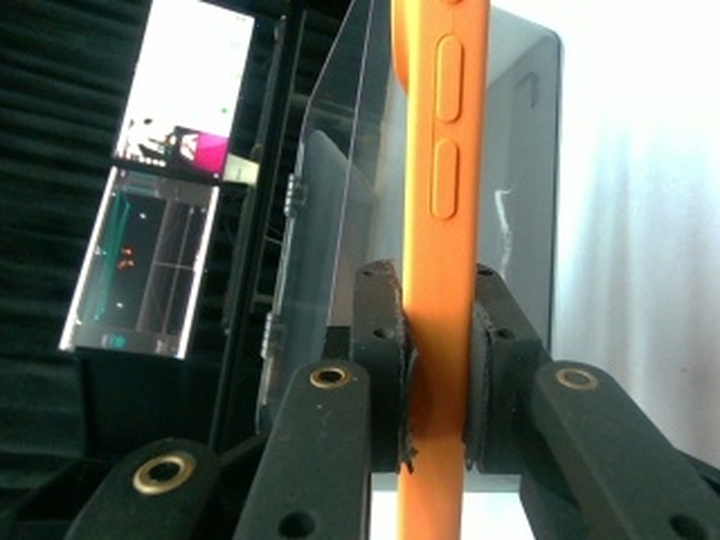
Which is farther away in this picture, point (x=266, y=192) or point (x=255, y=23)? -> Comparing point (x=266, y=192) with point (x=255, y=23), the object at greater depth is point (x=255, y=23).
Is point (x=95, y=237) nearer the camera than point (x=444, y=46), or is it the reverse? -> Of point (x=95, y=237) and point (x=444, y=46), the camera is closer to point (x=444, y=46).
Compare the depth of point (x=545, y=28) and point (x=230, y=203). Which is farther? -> Of the pair point (x=545, y=28) and point (x=230, y=203), the one farther out is point (x=230, y=203).
